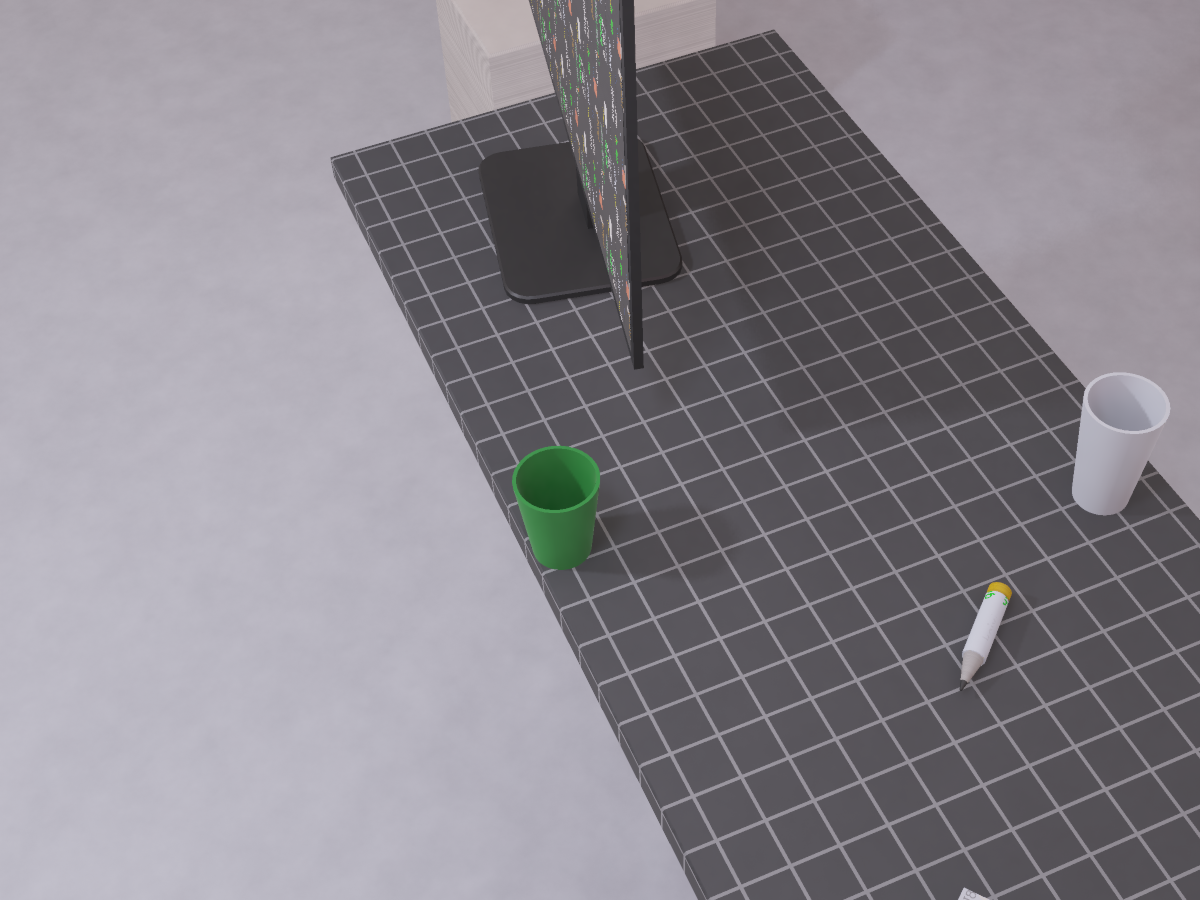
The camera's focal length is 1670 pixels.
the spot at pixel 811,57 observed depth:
288 cm
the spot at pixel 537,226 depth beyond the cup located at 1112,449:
32 cm
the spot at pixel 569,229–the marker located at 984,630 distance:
58 cm
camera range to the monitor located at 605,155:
130 cm
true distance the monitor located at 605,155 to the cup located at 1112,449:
45 cm
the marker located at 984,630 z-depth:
127 cm
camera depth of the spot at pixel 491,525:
222 cm
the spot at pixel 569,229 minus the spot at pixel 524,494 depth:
28 cm
